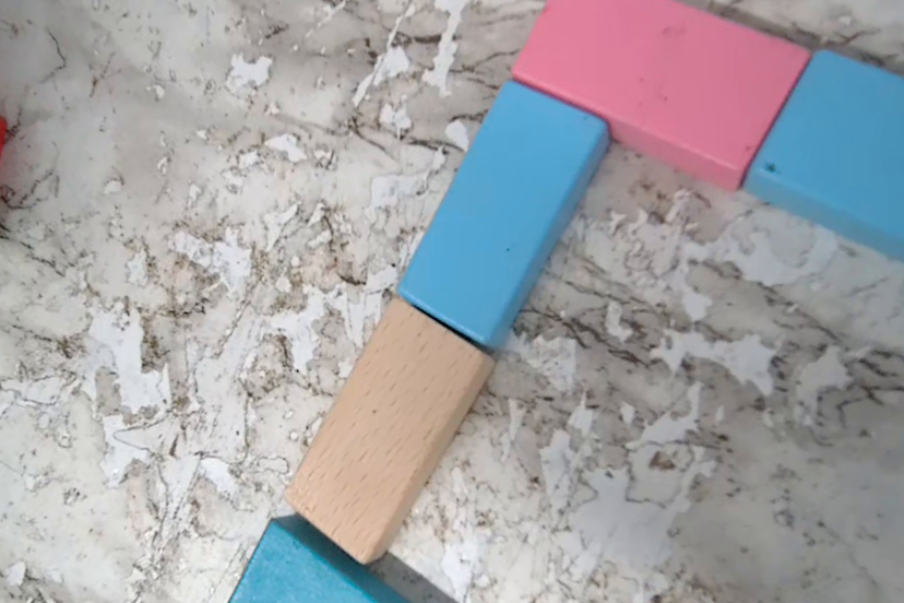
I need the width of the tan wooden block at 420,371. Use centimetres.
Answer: 3.1 cm
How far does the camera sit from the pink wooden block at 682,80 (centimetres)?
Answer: 16.9 cm
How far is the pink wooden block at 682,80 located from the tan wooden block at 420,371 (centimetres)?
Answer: 8.7 cm
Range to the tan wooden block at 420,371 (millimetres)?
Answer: 187 mm
